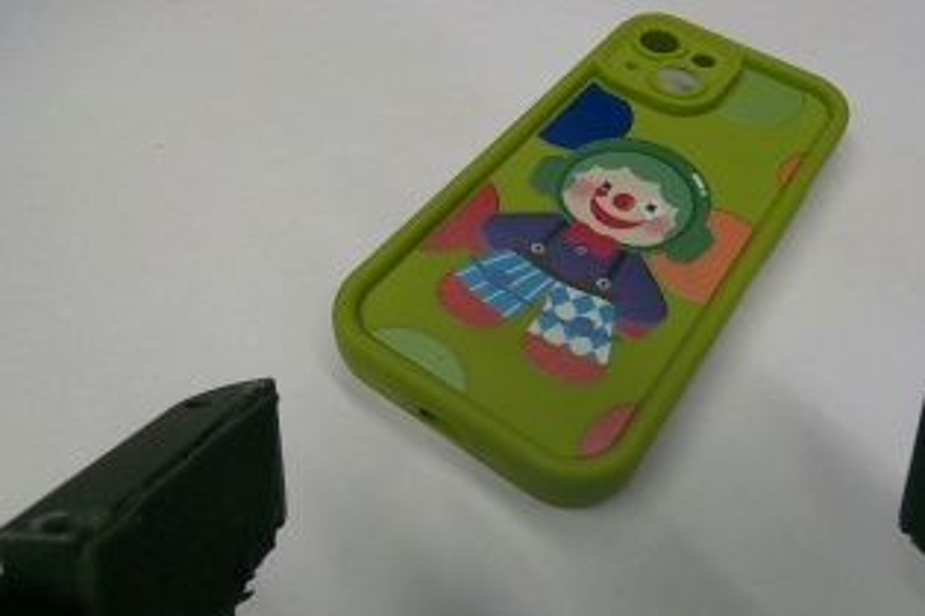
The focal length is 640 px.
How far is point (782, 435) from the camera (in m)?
0.140
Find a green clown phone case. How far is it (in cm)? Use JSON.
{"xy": [530, 315], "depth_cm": 14.3}
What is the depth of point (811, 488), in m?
0.133
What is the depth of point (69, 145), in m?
0.184
